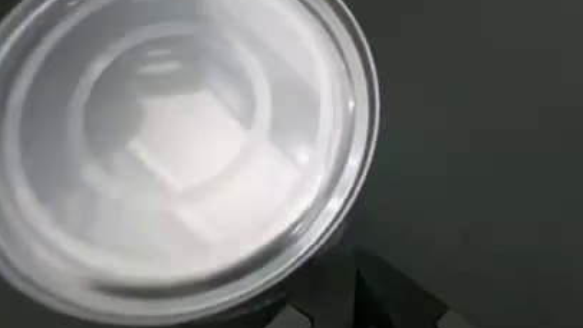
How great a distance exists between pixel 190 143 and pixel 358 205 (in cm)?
4.6

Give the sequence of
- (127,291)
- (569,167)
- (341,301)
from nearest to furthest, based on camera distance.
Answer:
(341,301) < (127,291) < (569,167)

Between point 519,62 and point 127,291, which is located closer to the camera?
point 127,291

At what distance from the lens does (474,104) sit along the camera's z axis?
131mm

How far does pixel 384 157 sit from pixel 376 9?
4.9 centimetres

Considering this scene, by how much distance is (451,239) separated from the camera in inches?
4.64

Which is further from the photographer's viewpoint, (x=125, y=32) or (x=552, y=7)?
(x=552, y=7)

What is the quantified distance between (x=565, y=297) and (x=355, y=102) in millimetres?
71

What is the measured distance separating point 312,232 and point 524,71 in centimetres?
8.4

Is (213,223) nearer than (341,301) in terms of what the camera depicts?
No

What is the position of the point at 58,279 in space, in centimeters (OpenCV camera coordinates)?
(-5.0, 2.5, 10.0)

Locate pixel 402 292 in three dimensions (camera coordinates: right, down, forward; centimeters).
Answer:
(1.9, 2.2, 7.8)

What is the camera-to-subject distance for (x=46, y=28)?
116 mm

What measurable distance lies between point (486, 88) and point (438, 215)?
4.1 cm

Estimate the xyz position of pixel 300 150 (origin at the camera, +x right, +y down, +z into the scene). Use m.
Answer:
(0.002, -0.003, 0.105)

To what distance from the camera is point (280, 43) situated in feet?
0.366

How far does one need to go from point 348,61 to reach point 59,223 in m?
0.074

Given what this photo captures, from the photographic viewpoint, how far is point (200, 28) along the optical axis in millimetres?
115

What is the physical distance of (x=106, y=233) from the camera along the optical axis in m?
0.103

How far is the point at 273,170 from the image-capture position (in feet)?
0.345

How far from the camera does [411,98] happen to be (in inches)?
5.24

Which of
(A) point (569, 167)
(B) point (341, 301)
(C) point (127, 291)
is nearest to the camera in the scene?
(B) point (341, 301)

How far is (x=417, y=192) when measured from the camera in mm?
123
